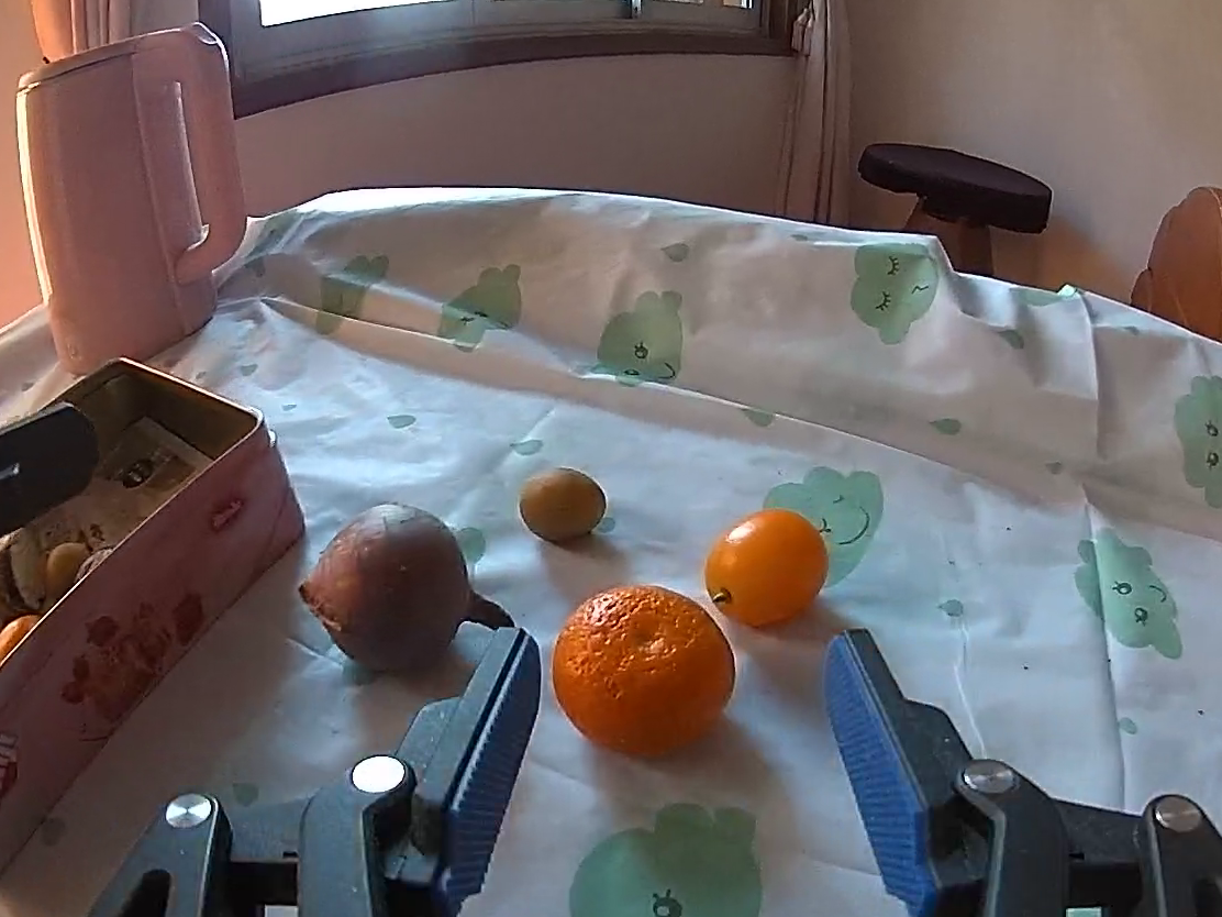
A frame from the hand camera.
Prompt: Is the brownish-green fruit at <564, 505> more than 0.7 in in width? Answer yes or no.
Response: yes

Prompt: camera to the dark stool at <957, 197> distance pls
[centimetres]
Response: roughly 166.9 cm

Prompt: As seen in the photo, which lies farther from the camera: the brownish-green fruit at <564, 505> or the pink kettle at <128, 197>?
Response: the pink kettle

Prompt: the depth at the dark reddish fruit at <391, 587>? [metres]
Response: roughly 0.164 m

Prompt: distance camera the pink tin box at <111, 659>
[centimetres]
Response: roughly 14.7 cm

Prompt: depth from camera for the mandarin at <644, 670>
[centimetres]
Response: roughly 15.5 cm

